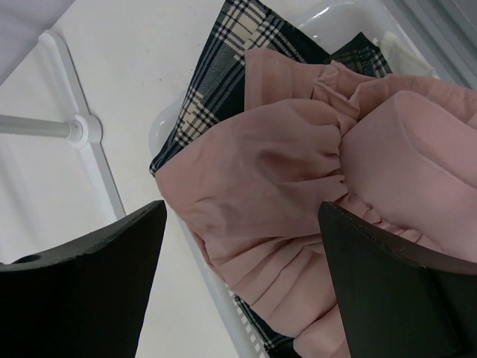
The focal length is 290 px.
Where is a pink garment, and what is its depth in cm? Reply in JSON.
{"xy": [247, 186], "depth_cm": 21.4}
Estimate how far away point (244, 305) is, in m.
0.298
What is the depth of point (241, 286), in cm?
22.7
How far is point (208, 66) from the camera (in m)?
0.268
